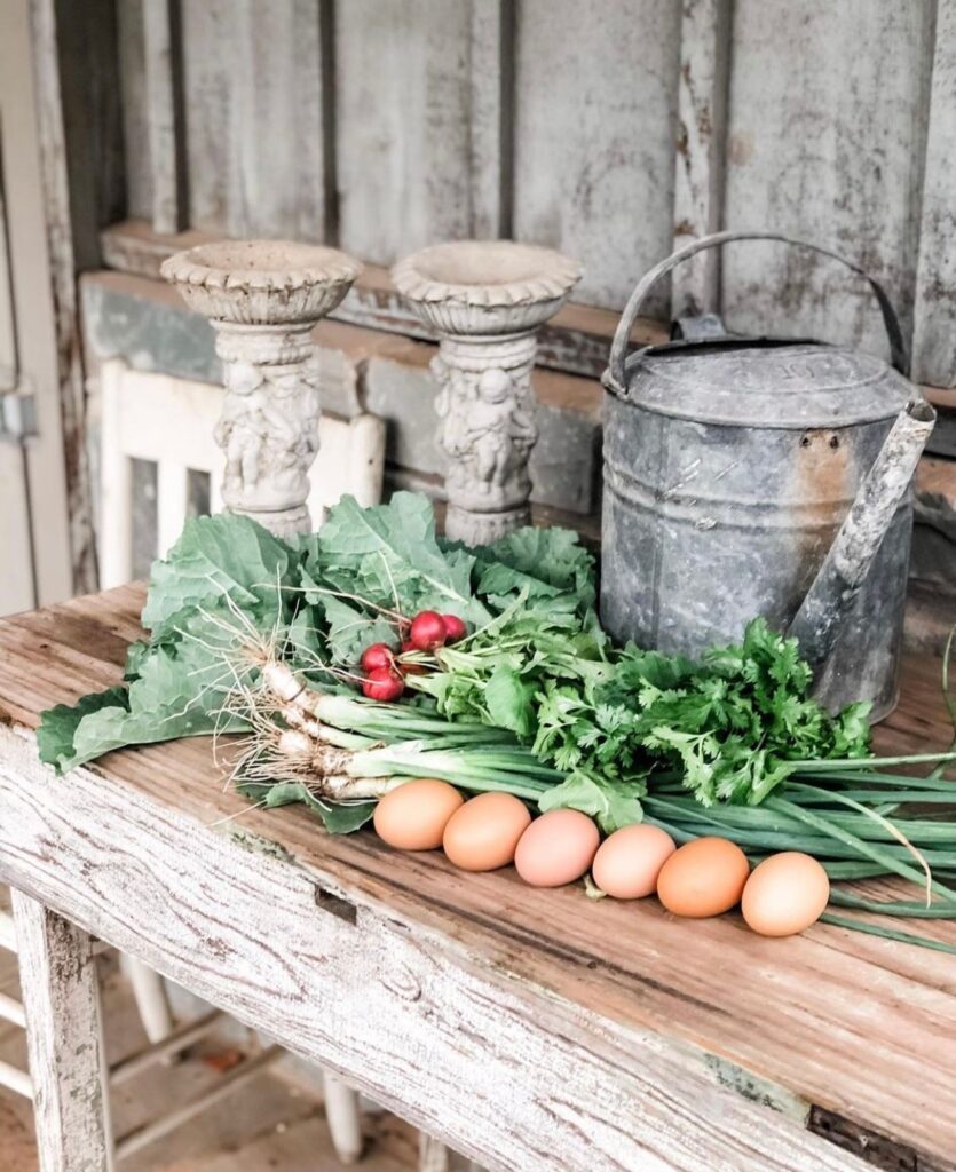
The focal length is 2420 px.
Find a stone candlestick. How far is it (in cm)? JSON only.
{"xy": [486, 370], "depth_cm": 181.3}
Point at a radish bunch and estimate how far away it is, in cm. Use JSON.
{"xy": [397, 668], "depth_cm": 165.9}
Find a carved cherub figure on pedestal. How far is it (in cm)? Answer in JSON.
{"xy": [268, 430], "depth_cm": 182.3}
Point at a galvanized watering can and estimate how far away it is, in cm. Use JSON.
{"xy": [763, 492], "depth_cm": 161.3}
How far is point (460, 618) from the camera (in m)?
1.704
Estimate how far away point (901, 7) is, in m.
1.834
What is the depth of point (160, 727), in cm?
168.6
